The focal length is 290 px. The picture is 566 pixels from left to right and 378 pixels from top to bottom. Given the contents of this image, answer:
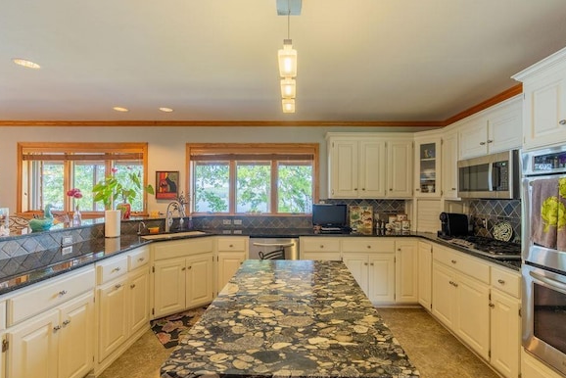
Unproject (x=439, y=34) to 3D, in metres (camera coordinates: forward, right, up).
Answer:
(1.96, 1.04, 1.03)

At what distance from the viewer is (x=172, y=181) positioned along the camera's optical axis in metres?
4.35

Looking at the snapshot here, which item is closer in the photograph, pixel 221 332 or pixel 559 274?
pixel 221 332

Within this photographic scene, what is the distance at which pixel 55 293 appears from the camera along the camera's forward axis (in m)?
1.82

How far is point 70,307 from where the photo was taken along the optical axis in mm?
1965

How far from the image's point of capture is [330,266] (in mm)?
2063

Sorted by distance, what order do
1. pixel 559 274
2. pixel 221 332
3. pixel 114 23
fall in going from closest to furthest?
pixel 221 332
pixel 559 274
pixel 114 23

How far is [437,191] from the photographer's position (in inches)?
144

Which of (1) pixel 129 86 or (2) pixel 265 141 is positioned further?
(2) pixel 265 141

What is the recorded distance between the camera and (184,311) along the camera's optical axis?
3460 millimetres

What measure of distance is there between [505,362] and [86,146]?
540 cm

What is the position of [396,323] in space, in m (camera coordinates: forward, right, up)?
(3.19, 1.25, -1.48)

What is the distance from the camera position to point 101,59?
2401mm

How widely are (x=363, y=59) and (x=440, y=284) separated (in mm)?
2382

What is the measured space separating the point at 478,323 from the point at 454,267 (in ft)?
1.71

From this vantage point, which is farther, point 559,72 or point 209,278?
point 209,278

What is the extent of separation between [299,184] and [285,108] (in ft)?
7.79

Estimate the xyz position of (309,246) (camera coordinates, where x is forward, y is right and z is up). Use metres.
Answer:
(3.62, 0.34, -0.71)

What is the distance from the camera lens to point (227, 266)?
3.69 meters

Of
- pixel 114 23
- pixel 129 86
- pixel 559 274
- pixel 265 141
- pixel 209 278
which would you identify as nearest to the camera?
pixel 559 274

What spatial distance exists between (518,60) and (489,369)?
2.50 m

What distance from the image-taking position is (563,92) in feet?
5.46

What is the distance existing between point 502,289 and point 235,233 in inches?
108
